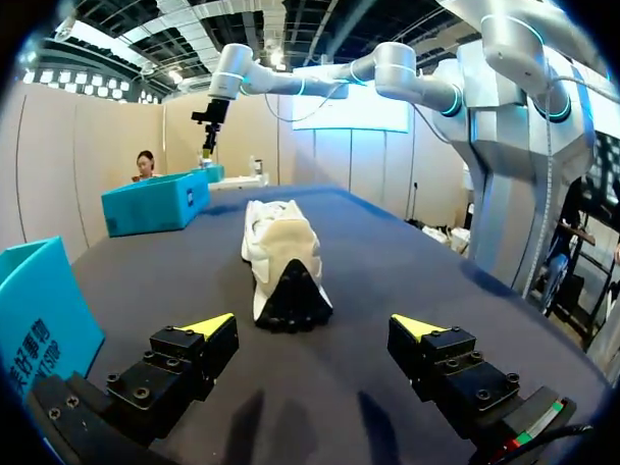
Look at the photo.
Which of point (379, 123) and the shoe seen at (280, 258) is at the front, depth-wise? shoe seen at (280, 258)
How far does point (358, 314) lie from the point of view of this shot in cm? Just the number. 24.8
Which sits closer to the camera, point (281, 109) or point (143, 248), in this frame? point (143, 248)
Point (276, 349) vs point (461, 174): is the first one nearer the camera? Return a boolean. True
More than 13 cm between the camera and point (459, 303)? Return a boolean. True
